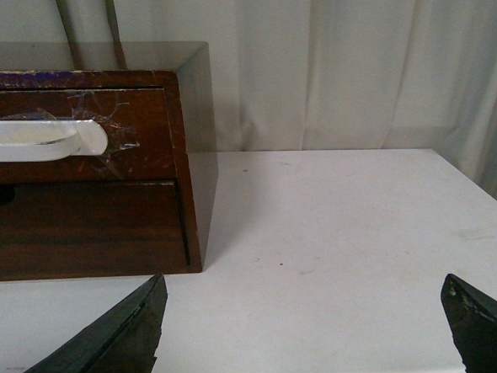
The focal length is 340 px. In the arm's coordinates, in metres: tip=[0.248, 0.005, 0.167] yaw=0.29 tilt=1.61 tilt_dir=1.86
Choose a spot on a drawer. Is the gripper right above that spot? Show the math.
Drawer: at (87, 229)
Going straight down, the gripper lands: below the image
Offset right in the image ≈ -0.188 m
Offset up in the image ≈ 0.201 m
Image right, in the arm's axes = (cos(yaw), sin(yaw)) = (cos(0.29), sin(0.29)) = (0.958, 0.286)
Image up, in the arm's axes = (-sin(yaw), cos(yaw)) = (-0.286, 0.958)
Move = offset right · image right + offset up · image up = -0.188 · (0.958, 0.286) + 0.201 · (-0.286, 0.958) = (-0.238, 0.139) m
New position = tip + move = (0.248, 0.005) + (-0.238, 0.139) = (0.010, 0.144) m
Length of the move = √((-0.238)² + 0.139²) = 0.276 m
Lined up (within 0.02 m)? 0.276 ≥ 0.02, so no
